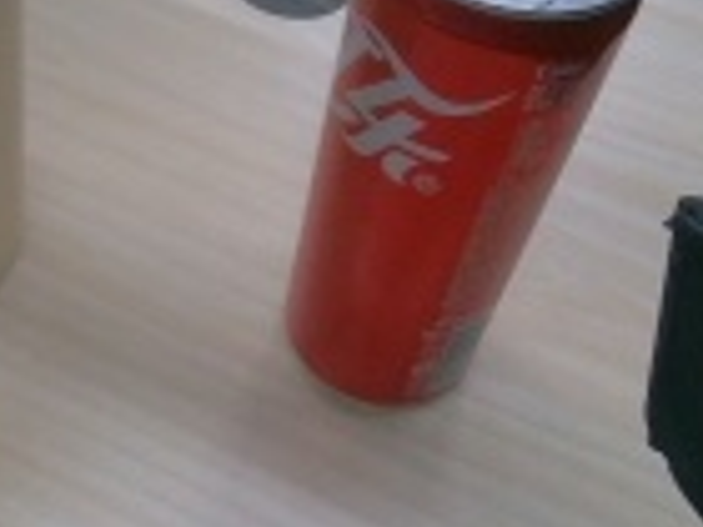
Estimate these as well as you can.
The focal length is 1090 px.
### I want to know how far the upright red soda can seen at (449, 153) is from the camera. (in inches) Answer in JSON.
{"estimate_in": 9.1}

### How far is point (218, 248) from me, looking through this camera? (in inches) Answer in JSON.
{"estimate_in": 13.4}

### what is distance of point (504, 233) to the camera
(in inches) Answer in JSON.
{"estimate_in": 10.2}

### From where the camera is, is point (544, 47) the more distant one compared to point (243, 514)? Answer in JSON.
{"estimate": false}

